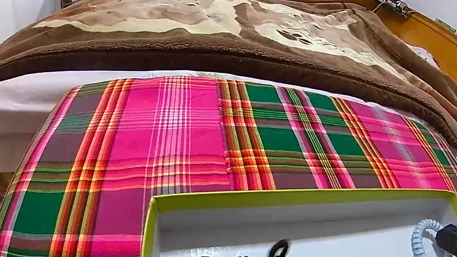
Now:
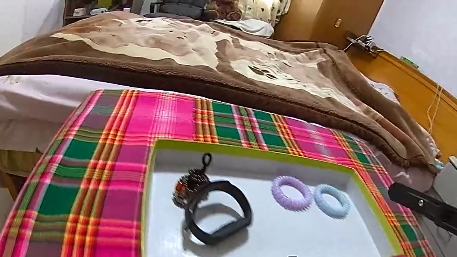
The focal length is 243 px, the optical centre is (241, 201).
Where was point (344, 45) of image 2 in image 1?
[372, 6]
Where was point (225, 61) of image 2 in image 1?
[248, 26]
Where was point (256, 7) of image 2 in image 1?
out of view
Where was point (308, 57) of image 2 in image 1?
[338, 19]
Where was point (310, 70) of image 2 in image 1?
[343, 32]
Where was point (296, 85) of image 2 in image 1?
[336, 51]
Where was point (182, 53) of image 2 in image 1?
[195, 21]
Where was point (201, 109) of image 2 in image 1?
[231, 98]
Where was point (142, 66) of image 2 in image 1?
[142, 41]
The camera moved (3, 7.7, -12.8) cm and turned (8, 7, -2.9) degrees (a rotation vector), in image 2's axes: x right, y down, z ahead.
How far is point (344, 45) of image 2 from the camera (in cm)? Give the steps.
In image 1: (372, 6)
Lens distortion: too large to triangulate
Depth ≈ 168.4 cm
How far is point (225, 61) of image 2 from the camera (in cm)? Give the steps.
In image 1: (248, 26)
Lens distortion: too large to triangulate
Depth ≈ 86.3 cm
